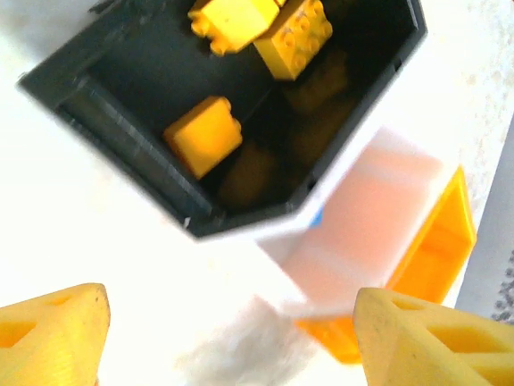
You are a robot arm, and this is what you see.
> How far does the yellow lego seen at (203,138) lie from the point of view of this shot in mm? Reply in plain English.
Roughly 206 millimeters from the viewpoint.
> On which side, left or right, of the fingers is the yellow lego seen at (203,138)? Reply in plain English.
For the yellow lego seen at (203,138), it's left.
